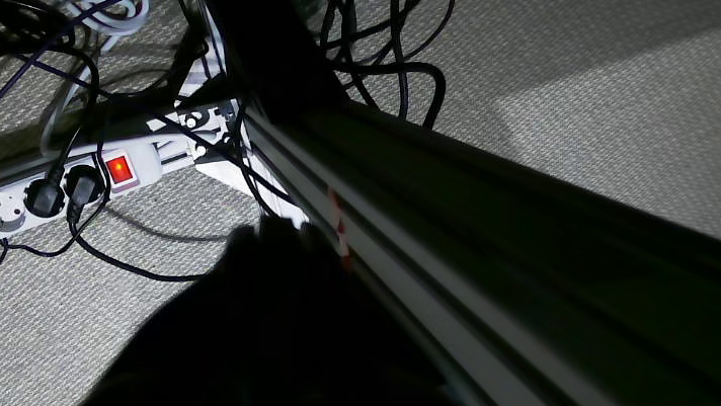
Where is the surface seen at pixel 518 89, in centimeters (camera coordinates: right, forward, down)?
(23.7, 93.5, -17.1)

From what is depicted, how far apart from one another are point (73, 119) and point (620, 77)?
843 mm

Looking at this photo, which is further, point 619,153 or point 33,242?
point 619,153

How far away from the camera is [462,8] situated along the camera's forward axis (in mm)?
853

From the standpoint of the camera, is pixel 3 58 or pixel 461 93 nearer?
pixel 3 58

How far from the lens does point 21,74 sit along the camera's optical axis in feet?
1.95

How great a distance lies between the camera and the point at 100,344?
79.7cm

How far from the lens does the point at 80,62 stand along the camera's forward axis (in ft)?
2.15

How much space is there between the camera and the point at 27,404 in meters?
0.78

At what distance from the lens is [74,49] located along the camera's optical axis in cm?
63.8

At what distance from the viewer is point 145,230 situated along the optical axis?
770mm

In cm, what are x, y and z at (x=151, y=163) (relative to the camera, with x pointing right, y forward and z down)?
(-25.5, 65.1, -4.9)

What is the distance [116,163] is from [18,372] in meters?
0.41

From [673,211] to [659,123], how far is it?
188 millimetres

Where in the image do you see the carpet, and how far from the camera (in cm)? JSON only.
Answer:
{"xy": [672, 105], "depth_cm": 105.5}

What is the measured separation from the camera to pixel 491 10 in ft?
2.86

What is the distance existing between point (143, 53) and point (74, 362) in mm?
486
